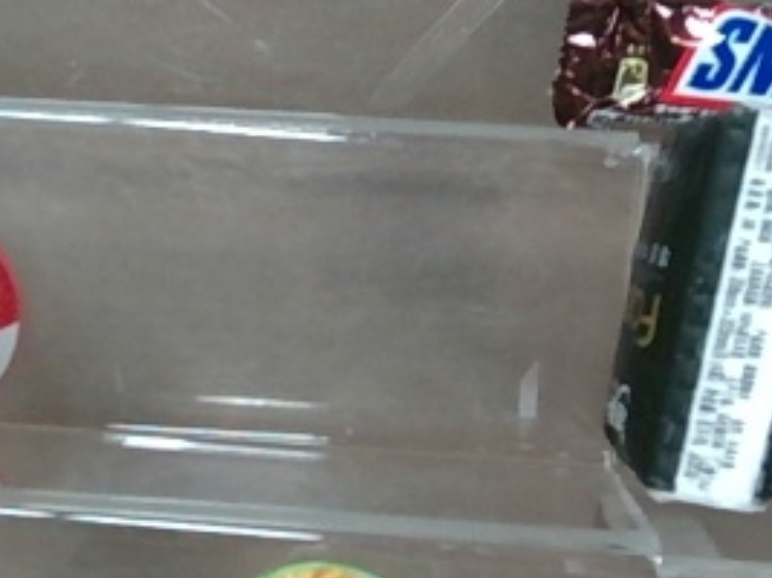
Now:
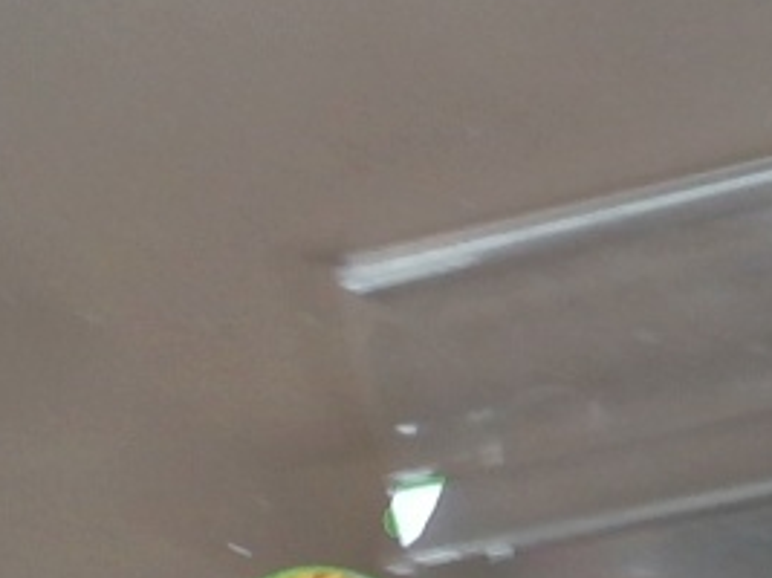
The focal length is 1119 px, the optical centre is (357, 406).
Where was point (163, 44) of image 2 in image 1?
out of view
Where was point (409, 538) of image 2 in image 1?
out of view
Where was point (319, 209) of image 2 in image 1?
out of view
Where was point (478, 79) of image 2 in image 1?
out of view
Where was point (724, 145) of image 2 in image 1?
out of view
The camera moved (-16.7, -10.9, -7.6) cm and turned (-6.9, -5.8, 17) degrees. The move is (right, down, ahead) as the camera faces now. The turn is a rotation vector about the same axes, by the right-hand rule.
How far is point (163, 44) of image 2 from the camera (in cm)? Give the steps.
In image 1: out of view, so can't triangulate
Depth ≈ 38.6 cm
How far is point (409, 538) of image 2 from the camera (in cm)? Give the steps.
In image 1: out of view, so can't triangulate
Depth ≈ 43.1 cm
